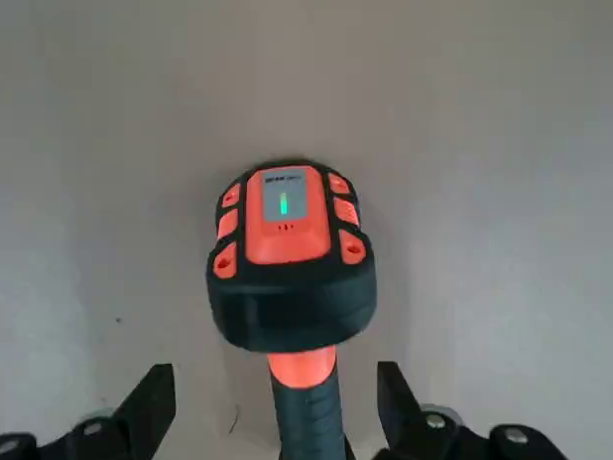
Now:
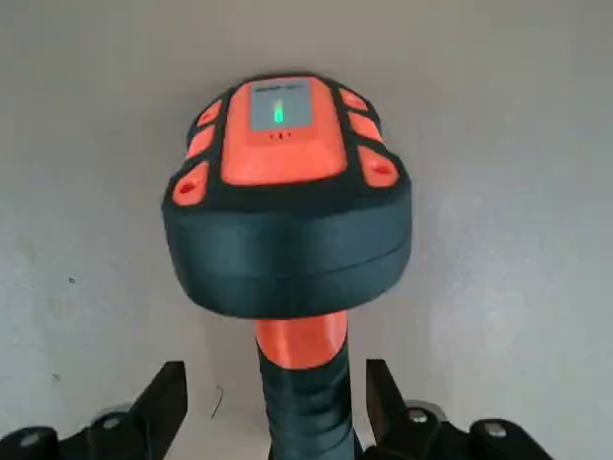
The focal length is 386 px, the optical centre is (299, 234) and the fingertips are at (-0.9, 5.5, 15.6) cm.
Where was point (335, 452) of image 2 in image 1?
[331, 452]
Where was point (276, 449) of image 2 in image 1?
[285, 451]
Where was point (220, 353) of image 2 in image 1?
[237, 378]
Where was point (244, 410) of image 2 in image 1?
[256, 427]
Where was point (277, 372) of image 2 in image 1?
[286, 391]
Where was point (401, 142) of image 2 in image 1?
[377, 208]
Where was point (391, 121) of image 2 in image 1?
[370, 192]
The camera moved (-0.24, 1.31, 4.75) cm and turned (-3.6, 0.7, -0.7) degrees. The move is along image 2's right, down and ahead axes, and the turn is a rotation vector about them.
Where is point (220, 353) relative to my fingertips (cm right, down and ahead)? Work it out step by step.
Match in image 1: (237, 378)
Lens distortion: small
Corrected for the turn = (237, 378) rotated by (3.6, -0.7, 0.7) degrees = (232, 350)
Parallax in x = 232 - 220 = 12 px
Pixels from centre = 232 - 299 = -67 px
Depth = (focal length × move right - pixels from centre × move ahead) / parallax = (386 × (-0.24) - (-67) × 4.75) / 12 = (-92.64 - (-318.25)) / 12 = 225.61 / 12 = 18.8 cm
Right of the camera = (x - centre x) × depth / focal length = (220 - 299) × 18.8 / 386 = -3.8 cm
Down from the camera = (y - centre y) × depth / focal length = (353 - 234) × 18.8 / 386 = 5.8 cm
Offset = (right, down, depth) - fingertips = (-3.8, 5.8, 18.8) - (-0.9, 5.5, 15.6) = (-2.9, 0.3, 3.2) cm
Would the fingertips close on that exact spot? no
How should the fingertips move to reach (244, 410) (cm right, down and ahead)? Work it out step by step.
Match in image 1: (256, 427)
Lens distortion: small
Corrected for the turn = (256, 427) rotated by (3.6, -0.7, 0.7) degrees = (250, 397)
Parallax in y = 397 - 410 = -13 px
Pixels from centre = 397 - 234 = 163 px
Depth = (focal length × move down - pixels from centre × move ahead) / parallax = (386 × 1.31 - 163 × 4.75) / (-13) = (505.66 - 774.25) / (-13) = -268.59 / (-13) = 20.7 cm
Right of the camera = (x - centre x) × depth / focal length = (244 - 299) × 20.7 / 386 = -2.9 cm
Down from the camera = (y - centre y) × depth / focal length = (410 - 234) × 20.7 / 386 = 9.4 cm
Offset = (right, down, depth) - fingertips = (-2.9, 9.4, 20.7) - (-0.9, 5.5, 15.6) = (-2.0, 3.9, 5.1) cm
Would the fingertips close on that exact spot? no
